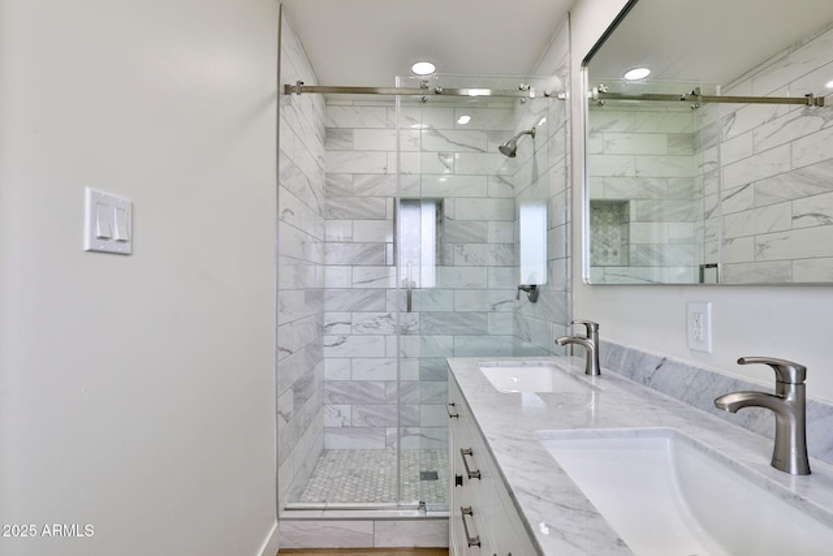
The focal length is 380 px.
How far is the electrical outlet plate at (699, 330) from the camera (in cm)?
97.7
